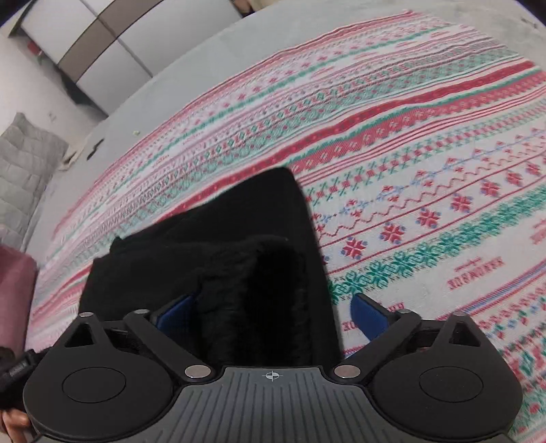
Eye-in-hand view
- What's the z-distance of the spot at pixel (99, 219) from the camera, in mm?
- Its depth is about 398 millimetres.
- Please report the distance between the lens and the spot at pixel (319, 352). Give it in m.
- Estimated at 0.124 metres.
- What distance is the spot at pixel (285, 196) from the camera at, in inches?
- 8.1 inches.
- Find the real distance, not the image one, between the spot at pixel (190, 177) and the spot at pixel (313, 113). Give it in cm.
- My estimate is 16.7 centimetres.
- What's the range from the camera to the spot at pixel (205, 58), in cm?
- Looks like 65.3 centimetres.
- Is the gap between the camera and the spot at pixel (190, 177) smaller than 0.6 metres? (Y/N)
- Y.
